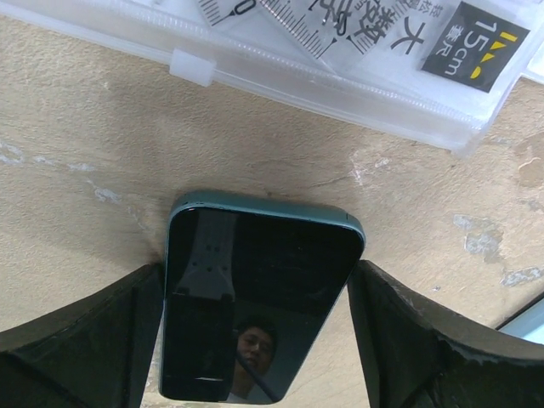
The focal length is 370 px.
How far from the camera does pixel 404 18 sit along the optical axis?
0.093 metres

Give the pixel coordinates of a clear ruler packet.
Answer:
(355, 59)

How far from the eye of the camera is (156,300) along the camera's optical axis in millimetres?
132

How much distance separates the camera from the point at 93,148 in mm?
114

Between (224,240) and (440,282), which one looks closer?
(224,240)

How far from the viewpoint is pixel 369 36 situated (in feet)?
0.314

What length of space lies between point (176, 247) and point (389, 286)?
2.90 inches

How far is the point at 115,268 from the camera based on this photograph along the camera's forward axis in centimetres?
14.8

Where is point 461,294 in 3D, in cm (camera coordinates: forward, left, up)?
(17.4, -9.2, -4.4)

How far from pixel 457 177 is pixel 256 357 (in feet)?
0.393

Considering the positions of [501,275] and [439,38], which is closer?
[439,38]

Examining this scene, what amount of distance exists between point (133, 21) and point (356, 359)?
0.195 meters

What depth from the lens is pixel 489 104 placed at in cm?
10.9

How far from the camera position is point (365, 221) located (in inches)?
5.53

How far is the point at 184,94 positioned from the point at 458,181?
0.326ft

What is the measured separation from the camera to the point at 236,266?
0.136 meters

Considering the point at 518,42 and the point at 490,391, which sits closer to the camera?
the point at 490,391

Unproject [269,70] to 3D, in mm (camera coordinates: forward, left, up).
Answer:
(101, 1, 37)
